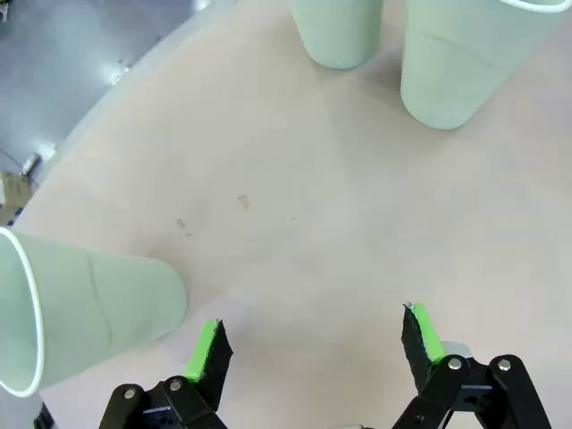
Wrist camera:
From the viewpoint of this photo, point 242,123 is 26.8 cm away.
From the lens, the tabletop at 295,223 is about 25.1 cm away.
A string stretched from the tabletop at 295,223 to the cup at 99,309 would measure 15.5 cm.
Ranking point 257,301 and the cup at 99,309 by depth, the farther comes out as point 257,301.
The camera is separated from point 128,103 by 29.4 cm.
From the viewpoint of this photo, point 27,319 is 16.0 cm away.
